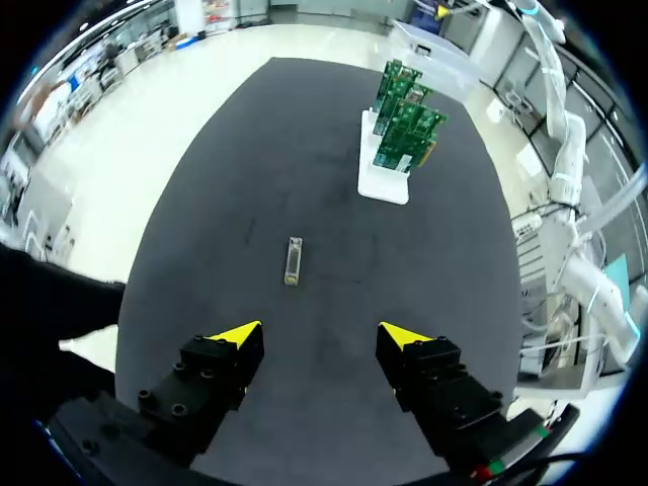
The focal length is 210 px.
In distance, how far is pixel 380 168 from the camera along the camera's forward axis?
29.7 centimetres

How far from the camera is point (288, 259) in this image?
0.850 feet

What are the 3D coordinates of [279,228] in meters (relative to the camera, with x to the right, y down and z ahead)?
(-0.061, -0.024, 0.276)

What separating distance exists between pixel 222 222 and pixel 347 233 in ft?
0.572

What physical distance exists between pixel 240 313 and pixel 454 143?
558 millimetres

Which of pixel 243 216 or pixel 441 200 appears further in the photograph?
pixel 441 200

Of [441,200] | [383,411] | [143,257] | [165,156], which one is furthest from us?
[165,156]

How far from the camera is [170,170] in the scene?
36.4 cm

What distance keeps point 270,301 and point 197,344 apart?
6.81 inches

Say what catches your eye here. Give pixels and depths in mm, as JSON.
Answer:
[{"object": "module", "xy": [293, 261], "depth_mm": 259}, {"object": "boards", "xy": [405, 122], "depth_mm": 206}]

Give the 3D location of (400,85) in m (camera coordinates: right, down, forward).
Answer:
(0.103, -0.223, 0.220)

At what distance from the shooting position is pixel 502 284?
0.284m

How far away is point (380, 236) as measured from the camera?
0.289 metres

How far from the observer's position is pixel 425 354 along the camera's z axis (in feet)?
0.220

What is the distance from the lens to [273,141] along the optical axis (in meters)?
0.335

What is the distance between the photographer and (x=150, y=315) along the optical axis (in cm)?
20.8

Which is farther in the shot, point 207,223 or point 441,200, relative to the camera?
point 441,200

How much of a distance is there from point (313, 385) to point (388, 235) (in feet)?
0.720
